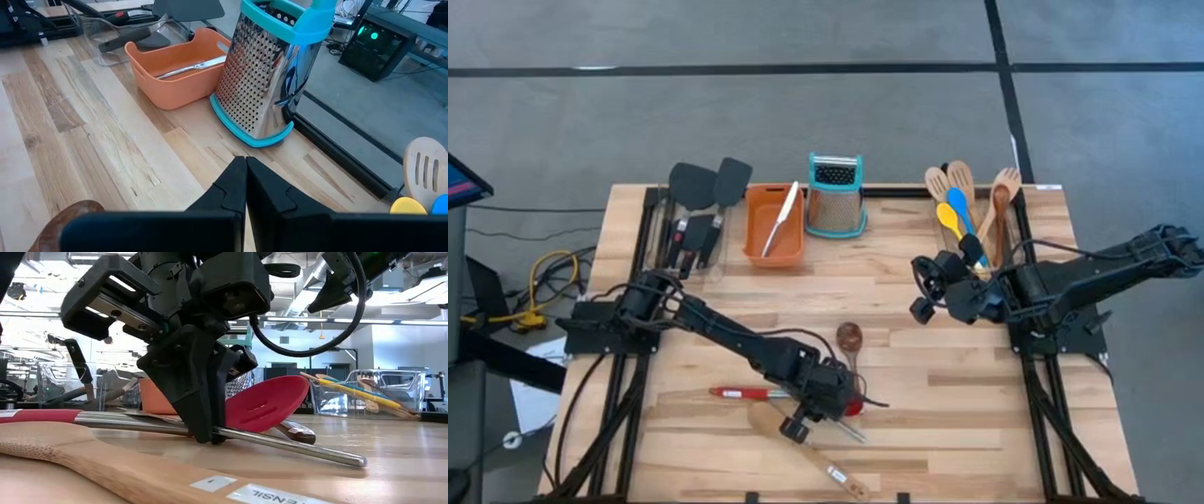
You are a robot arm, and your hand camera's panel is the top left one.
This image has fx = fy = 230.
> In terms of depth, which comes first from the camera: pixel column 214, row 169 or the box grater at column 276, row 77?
The box grater at column 276, row 77 is in front.
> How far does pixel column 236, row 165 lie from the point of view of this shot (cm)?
About 9.2 cm.
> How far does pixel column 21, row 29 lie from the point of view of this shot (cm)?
Around 47.8 cm.
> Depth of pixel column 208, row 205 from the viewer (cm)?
About 6.2 cm from the camera.
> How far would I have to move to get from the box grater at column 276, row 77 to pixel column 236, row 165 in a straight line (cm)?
They're about 24.2 cm apart.
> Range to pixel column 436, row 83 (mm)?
Somewhere near 2650 mm.
